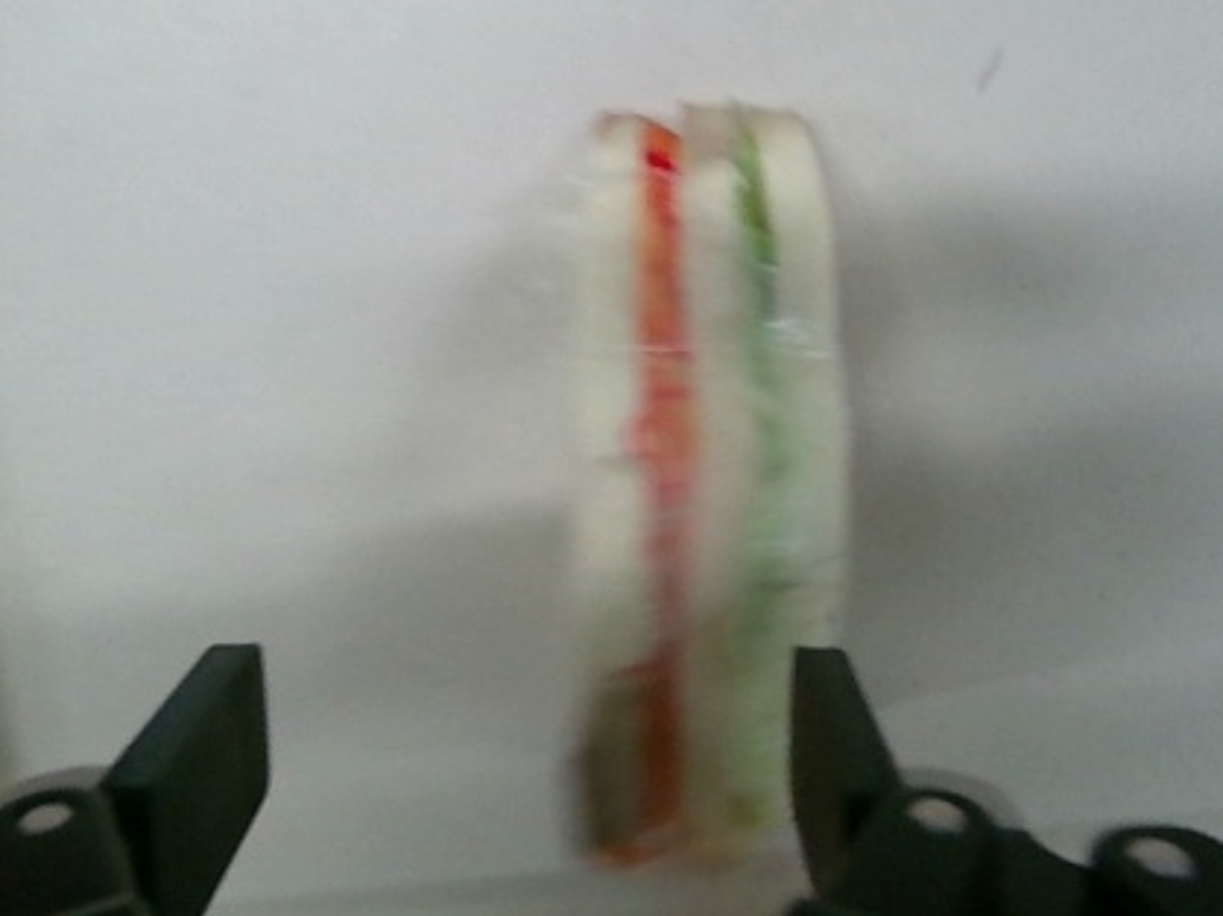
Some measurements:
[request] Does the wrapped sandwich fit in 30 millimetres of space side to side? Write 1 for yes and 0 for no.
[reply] 0
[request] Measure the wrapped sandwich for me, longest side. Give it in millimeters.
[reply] A ruler laid along the wrapped sandwich would read about 147 millimetres.
